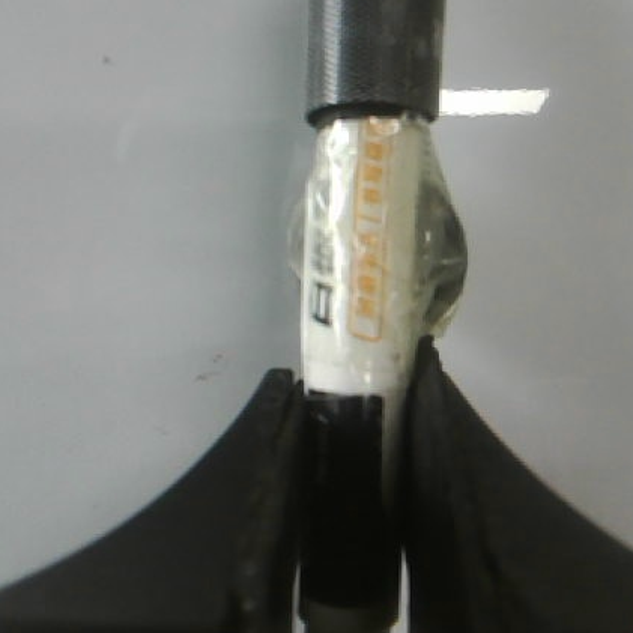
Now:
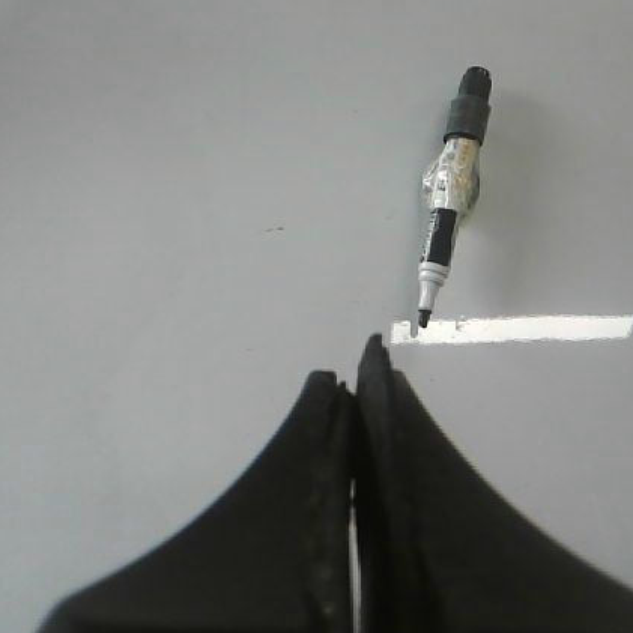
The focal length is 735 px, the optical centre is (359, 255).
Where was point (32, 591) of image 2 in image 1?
out of view
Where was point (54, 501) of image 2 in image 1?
out of view
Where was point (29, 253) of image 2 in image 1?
out of view
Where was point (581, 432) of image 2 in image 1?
out of view
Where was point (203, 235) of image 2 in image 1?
out of view
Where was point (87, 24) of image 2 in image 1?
out of view
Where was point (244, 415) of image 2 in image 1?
out of view
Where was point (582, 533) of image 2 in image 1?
out of view
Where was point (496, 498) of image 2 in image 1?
on the gripper
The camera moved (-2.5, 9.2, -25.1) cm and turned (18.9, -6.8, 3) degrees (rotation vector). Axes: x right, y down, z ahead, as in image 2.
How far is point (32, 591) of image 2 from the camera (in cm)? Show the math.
Same point in image 1: out of view, so can't triangulate
Estimated depth: about 34.6 cm
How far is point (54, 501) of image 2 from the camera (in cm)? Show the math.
Same point in image 1: out of view, so can't triangulate
Estimated depth: about 35.3 cm
